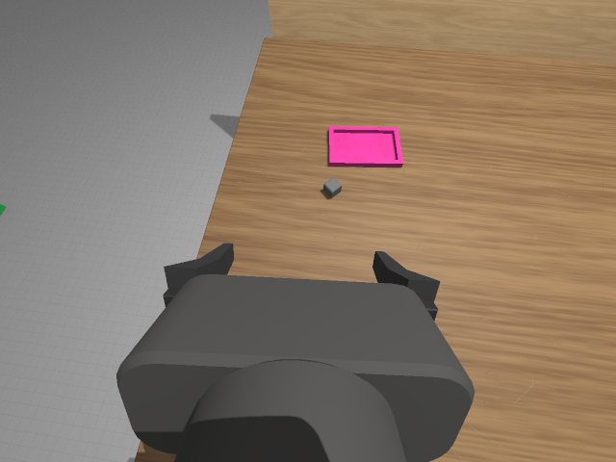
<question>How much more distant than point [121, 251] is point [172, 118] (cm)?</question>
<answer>33.4</answer>
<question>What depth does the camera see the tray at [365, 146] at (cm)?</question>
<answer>45.4</answer>
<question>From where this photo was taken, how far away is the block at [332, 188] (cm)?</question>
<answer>40.0</answer>
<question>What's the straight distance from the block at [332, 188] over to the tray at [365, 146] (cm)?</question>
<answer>11.9</answer>
